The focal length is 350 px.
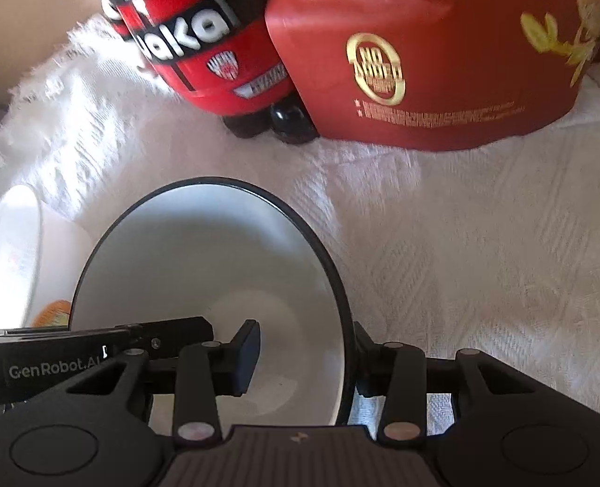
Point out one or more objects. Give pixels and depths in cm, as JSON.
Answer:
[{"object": "white textured cloth", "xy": [506, 282], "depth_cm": 16.5}, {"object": "big red snack bag", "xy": [436, 47], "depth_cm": 12.2}, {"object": "white bowl", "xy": [12, 258], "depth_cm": 25.7}]

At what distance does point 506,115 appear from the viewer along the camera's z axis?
0.541ft

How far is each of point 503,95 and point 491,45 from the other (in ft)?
0.133

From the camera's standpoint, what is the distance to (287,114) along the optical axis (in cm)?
22.1

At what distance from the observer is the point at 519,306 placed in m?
0.159

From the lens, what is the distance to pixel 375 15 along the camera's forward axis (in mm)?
116

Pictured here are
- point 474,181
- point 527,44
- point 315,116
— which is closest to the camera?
point 527,44

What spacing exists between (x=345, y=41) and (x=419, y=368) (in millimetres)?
134

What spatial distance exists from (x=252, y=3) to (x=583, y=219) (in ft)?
0.703

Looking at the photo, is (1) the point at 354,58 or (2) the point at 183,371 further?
(1) the point at 354,58

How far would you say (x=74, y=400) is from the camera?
0.058 metres

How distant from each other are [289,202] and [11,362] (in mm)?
182

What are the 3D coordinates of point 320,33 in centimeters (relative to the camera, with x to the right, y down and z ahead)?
(0.9, -9.4, 13.7)

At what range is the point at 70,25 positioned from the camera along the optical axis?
231 mm

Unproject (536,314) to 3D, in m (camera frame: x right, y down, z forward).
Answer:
(0.127, 0.038, 0.154)

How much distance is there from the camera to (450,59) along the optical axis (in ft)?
0.415

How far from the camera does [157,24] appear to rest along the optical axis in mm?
132
